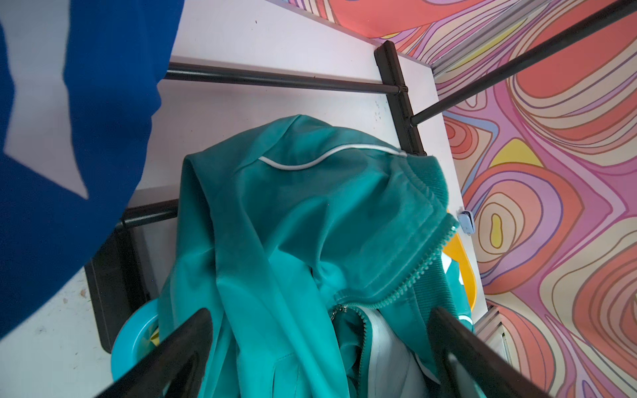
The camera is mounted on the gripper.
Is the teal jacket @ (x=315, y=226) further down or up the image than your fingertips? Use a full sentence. The teal jacket @ (x=315, y=226) is further up in the image.
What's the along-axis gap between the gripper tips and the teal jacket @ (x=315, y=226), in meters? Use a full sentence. Along where the gripper points, the separation between its tips and the teal jacket @ (x=315, y=226) is 0.065 meters.
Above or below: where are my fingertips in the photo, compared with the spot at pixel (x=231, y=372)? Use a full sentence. In the photo, the fingertips are above the spot at pixel (x=231, y=372).
